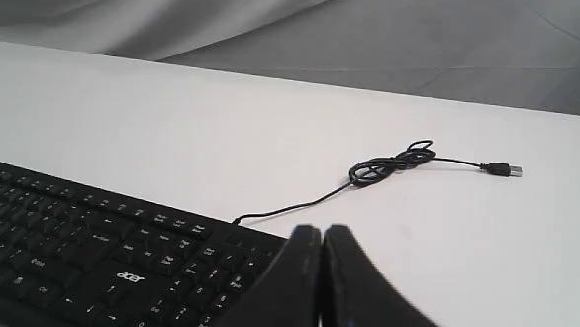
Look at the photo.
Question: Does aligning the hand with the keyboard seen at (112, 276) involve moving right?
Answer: no

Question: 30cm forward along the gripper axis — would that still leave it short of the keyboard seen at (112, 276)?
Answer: no

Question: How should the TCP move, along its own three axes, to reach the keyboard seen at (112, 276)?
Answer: left: 14.5cm / down: 13.6cm / forward: 19.9cm

